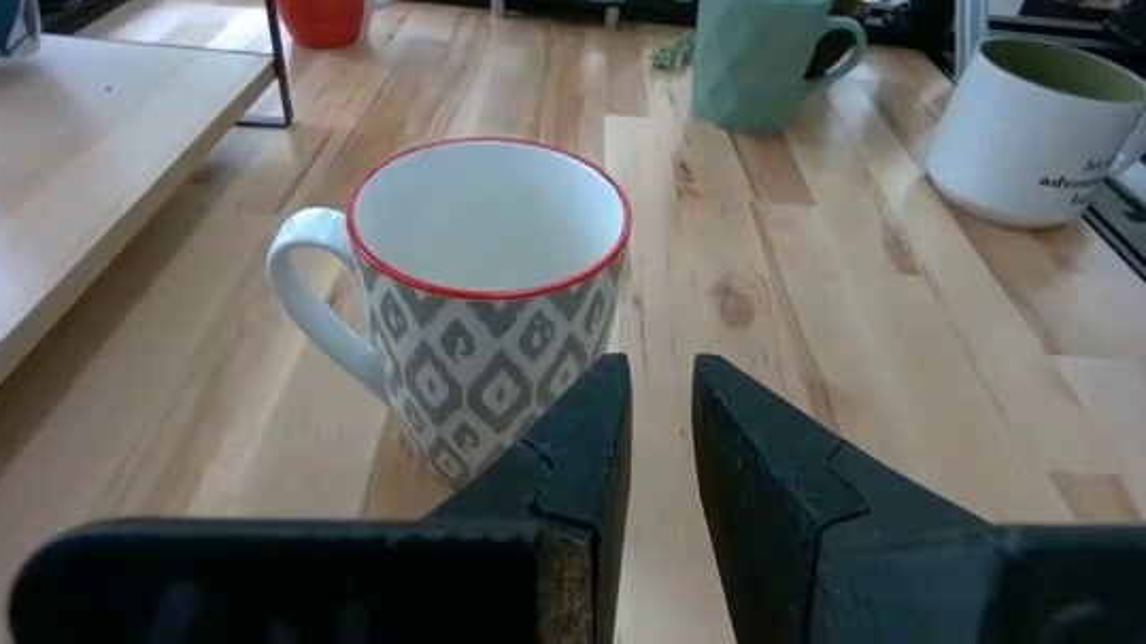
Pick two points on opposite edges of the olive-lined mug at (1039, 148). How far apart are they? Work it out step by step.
Actual size ≈ 12.4 cm
Opposite edges: (1005, 226), (1083, 52)
Size in pixels = √((1083 - 1005)² + (226 - 52)²) = 191 px
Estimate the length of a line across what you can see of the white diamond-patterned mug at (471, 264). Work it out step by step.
Actual size ≈ 10.9 cm
Opposite edges: (354, 375), (584, 160)
Size in pixels = √((584 - 354)² + (375 - 160)²) = 315 px
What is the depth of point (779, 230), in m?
0.403
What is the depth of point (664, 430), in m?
0.279
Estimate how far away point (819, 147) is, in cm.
48.9
